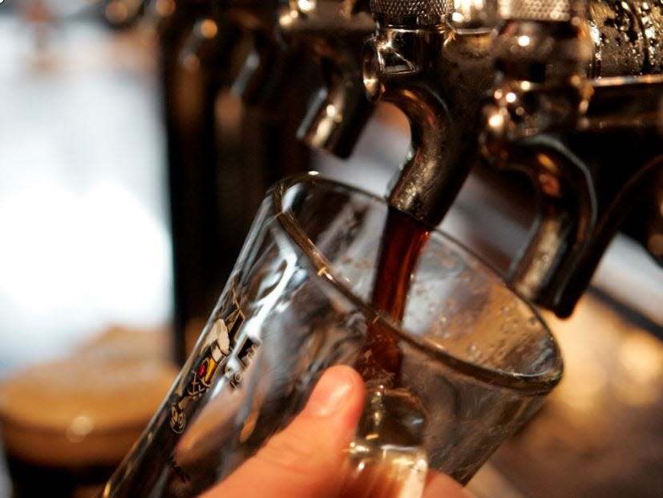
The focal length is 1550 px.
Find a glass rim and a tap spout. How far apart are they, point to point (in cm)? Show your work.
Glass rim: at (395, 328), depth ≈ 39.2 cm
Tap spout: at (424, 116), depth ≈ 41.5 cm
Difference across the image ≈ 5.6 cm
Depth difference = 41.5 - 39.2 = 2.3 cm
Straight-line distance = √(difference across the image² + depth difference²) = √(5.6² + 2.3²) = 6.1 cm
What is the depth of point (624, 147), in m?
0.40
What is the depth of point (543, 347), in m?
0.44
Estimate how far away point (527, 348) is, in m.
0.45
